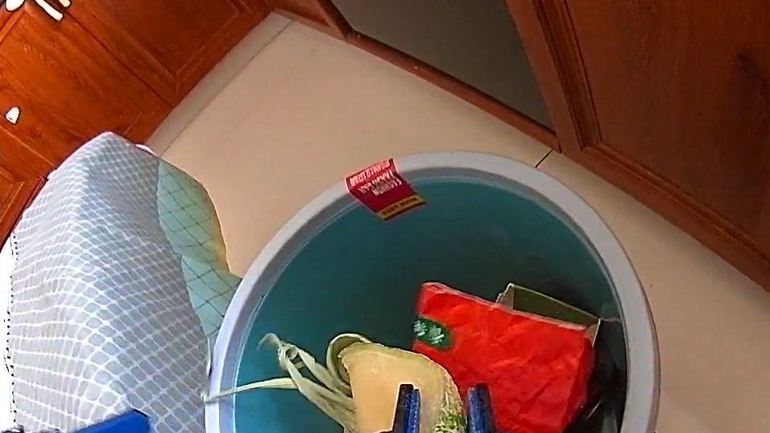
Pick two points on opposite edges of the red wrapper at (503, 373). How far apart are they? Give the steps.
Real size ~ 8.1 cm
Edges: (413, 346), (585, 398)
Size in pixels = sqrt((585 - 413)**2 + (398 - 346)**2) = 180 px
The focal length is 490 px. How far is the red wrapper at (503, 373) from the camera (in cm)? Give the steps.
Distance from the camera = focal length * real size / size in pixels = 490 * 8.1 / 180 = 22.1 cm
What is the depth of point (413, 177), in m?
0.268
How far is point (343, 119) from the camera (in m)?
1.010
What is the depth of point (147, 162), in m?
0.523
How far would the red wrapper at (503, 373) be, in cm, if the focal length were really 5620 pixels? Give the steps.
Distance from the camera = focal length * real size / size in pixels = 5620 * 8.1 / 180 = 252.9 cm
